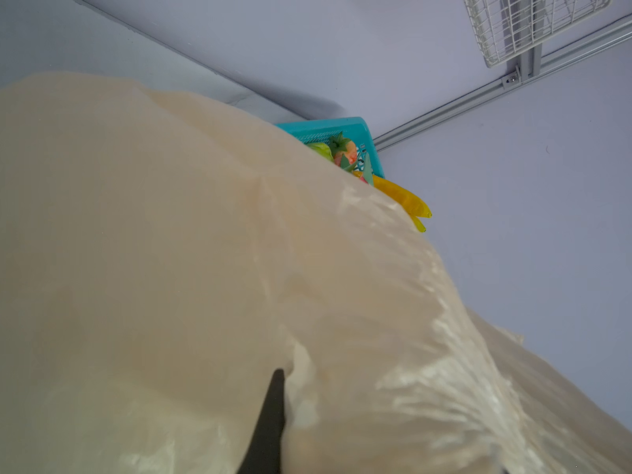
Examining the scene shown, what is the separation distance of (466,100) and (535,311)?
0.478 metres

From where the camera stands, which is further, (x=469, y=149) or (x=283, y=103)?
(x=469, y=149)

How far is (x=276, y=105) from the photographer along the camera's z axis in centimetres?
51.9

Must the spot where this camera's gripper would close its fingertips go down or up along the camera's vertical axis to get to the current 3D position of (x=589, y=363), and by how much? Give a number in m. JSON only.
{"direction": "down", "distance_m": 0.186}

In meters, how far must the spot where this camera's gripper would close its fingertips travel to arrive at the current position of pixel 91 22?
0.403

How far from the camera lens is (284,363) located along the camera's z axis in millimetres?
96

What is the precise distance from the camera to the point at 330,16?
38.6cm

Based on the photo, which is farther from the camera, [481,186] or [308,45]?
[481,186]

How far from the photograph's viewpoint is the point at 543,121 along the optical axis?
620 millimetres

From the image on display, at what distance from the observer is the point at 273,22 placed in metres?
0.371

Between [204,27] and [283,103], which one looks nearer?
[204,27]

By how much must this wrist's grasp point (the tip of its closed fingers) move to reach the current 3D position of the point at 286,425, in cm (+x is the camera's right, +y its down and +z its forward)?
(0.2, -0.3, -2.4)

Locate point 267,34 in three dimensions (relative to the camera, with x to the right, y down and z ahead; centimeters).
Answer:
(-7.4, -28.2, 38.8)

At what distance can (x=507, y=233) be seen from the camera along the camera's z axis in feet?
2.171

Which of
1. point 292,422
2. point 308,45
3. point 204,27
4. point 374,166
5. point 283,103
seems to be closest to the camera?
point 292,422

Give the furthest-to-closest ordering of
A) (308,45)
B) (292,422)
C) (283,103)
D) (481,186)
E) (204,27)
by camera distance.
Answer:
(481,186)
(283,103)
(308,45)
(204,27)
(292,422)

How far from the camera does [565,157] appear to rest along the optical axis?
603 millimetres

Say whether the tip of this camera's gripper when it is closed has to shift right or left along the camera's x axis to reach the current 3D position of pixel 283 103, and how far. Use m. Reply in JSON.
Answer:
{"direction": "left", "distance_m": 0.061}

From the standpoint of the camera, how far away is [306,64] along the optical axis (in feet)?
1.521

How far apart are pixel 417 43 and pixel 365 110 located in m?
0.185

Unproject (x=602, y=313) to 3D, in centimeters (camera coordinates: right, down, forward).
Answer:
(55.5, 13.9, 58.1)

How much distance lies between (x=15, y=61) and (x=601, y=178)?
2.960 ft

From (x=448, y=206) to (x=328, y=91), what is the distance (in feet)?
1.368

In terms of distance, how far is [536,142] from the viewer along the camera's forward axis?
628 millimetres

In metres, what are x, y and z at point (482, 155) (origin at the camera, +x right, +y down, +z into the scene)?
(0.396, -0.186, 0.685)

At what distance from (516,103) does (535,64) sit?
0.288 ft
